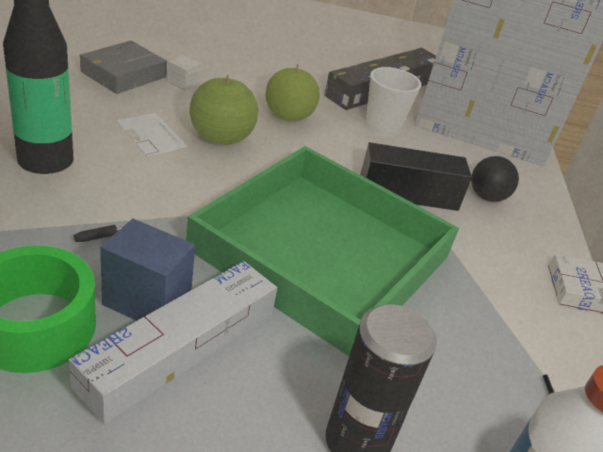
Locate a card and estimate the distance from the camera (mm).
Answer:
(152, 134), 824 mm

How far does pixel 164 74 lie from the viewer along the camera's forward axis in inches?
36.92

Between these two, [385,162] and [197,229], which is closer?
[197,229]

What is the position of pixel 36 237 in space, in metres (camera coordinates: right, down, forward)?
(-0.259, 0.011, 0.650)

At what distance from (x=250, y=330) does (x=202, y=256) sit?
10.3 cm

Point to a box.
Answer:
(122,66)

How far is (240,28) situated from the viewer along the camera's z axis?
44.00 inches

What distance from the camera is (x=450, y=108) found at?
36.24 inches

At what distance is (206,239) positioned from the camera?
646 millimetres

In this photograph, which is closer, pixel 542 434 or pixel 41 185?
pixel 542 434

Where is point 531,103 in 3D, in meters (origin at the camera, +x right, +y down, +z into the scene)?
(0.304, -0.162, 0.879)

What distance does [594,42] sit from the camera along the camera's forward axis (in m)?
0.812

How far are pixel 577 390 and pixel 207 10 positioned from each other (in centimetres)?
93.2

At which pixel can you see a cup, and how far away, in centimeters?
[390, 101], 87.2 centimeters

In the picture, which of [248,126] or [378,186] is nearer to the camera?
[378,186]

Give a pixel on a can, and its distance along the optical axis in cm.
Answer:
(380, 379), 44.2 cm

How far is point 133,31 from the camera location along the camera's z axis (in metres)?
1.042

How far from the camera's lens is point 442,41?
87.3 cm

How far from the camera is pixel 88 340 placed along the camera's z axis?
1.829 ft

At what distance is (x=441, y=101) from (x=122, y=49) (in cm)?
44.9

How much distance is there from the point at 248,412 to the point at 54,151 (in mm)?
369
